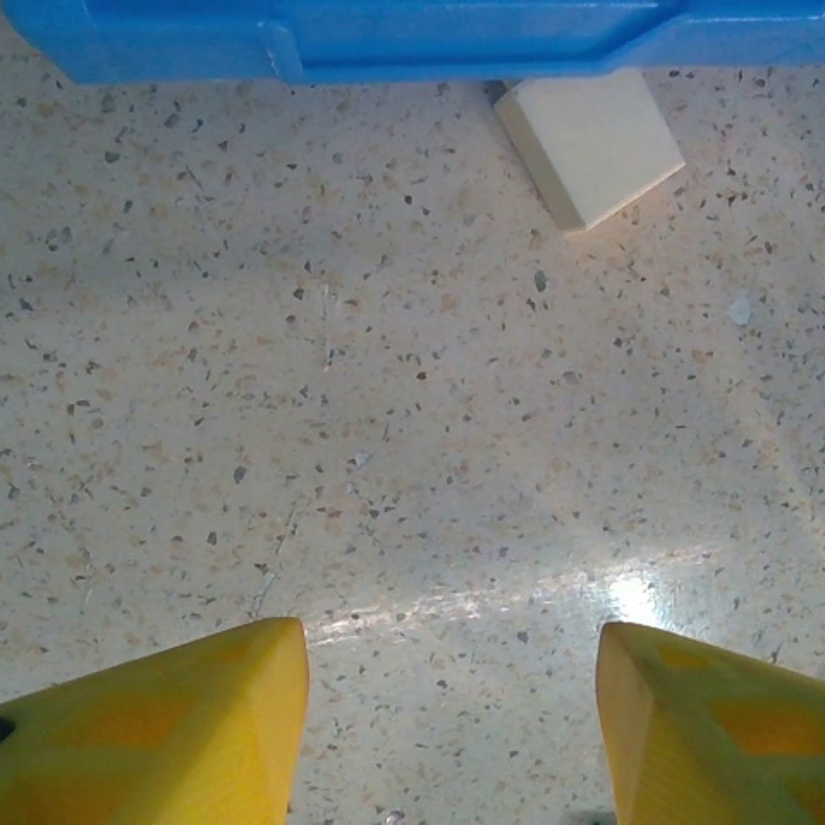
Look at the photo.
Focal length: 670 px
Q: To grab the cream lego, do I steer left or right?
A: right
Q: in the cam frame, jaws up or down toward the cream lego
A: up
Q: Is the gripper going to be short of the cream lego even after moving 20cm in the direction it points? Return a boolean.
A: false
